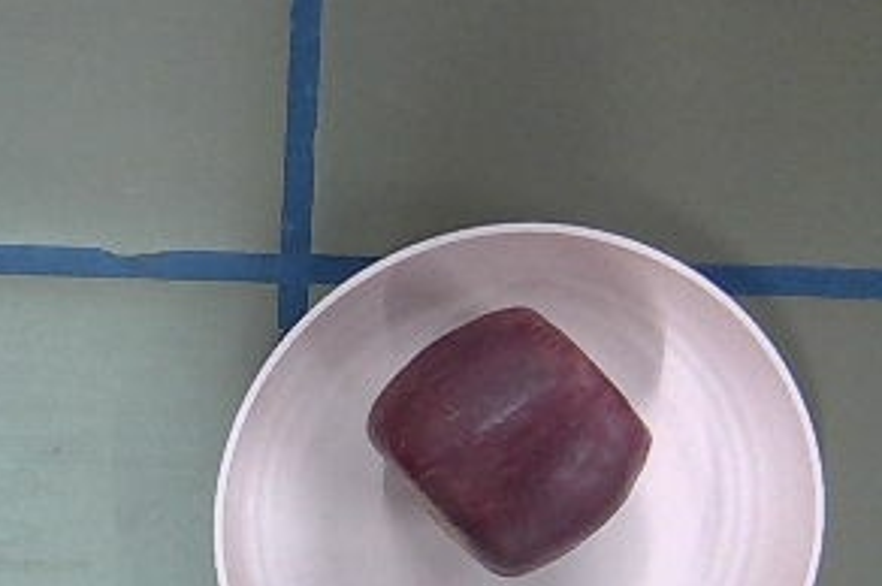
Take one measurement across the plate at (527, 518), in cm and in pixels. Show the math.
True span ≈ 19.6 cm
Edge pixels: (215, 518), (823, 518)
Span in pixels = 823 - 215 = 608 px
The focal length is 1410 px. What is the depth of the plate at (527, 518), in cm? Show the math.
Distance = focal length · true span / span in pixels = 1410 · 19.6 / 608 = 45.5 cm
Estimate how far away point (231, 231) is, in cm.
46.5
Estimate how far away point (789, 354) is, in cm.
47.3
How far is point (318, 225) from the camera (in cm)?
46.4
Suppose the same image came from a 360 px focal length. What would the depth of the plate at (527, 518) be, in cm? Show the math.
Distance = focal length · true span / span in pixels = 360 · 19.6 / 608 = 11.6 cm
